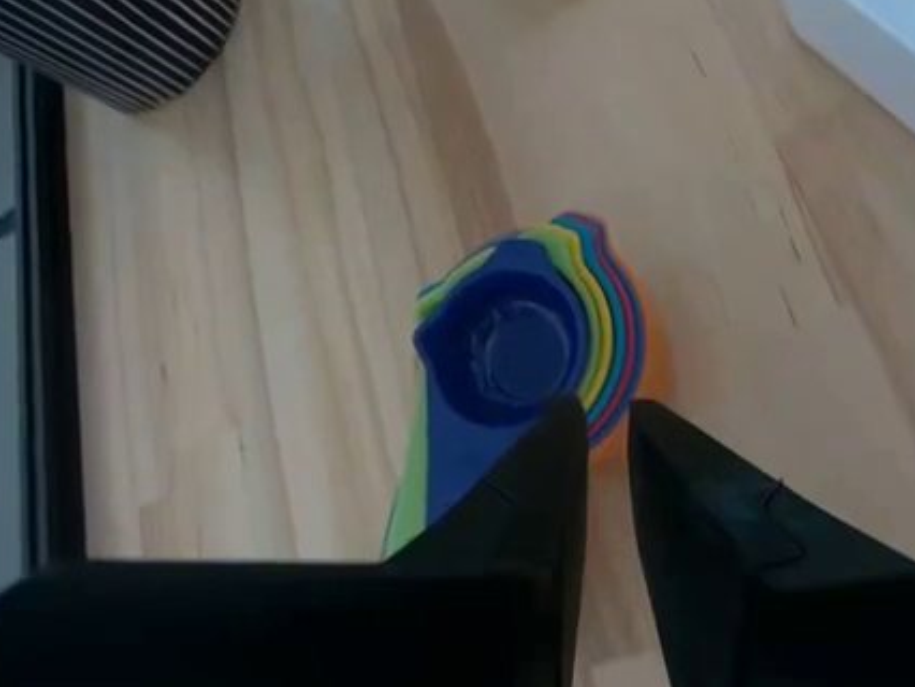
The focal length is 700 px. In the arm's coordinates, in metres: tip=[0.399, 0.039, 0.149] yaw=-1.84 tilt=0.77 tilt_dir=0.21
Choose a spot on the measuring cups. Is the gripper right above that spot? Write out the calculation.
Measuring cups: at (531, 342)
Where the gripper would land: (767, 495)
Error right in the image: about -0.059 m
Error up in the image: about 0.045 m
Image right, in the arm's axes = (cos(yaw), sin(yaw)) = (cos(-1.84), sin(-1.84)) = (-0.266, -0.964)
Image up, in the arm's axes = (-sin(yaw), cos(yaw)) = (0.964, -0.266)
Move = error right * image right + error up * image up = -0.059 * (-0.266, -0.964) + 0.045 * (0.964, -0.266) = (0.059, 0.045) m
New position = tip + move = (0.399, 0.039) + (0.059, 0.045) = (0.458, 0.084) m
Distance to move = sqrt(0.059^2 + 0.045^2) = 0.074 m
Lined up (within 0.02 m)? 0.074 >= 0.02, so no
